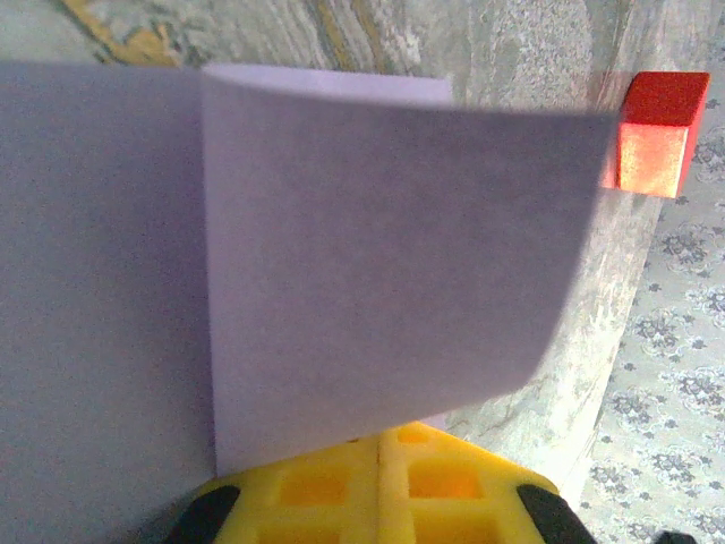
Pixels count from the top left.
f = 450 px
For the log: distance between point (147,158) and point (589,57)? (in millimeters) Tell me briefly.

158 millimeters or so.

distance from camera to point (399,47)? (in millimeters) Tell me briefly.

72 millimeters.

Give the 3D distance separating point (491,459) and point (399,47). (in millimeters) Tell me briefly.

~68 millimeters

Point (147,158) — depth? (in millimeters) Answer in a sentence.

The camera is 45 millimeters from point (147,158).

Straight-line distance, point (683,525) to point (625,270)? (in millimeters) Tell me briefly.

Straight line: 452 millimeters.

From where this photo was taken, how far away is point (589,57)? (in millimeters) Tell me briefly.

Approximately 151 millimeters.

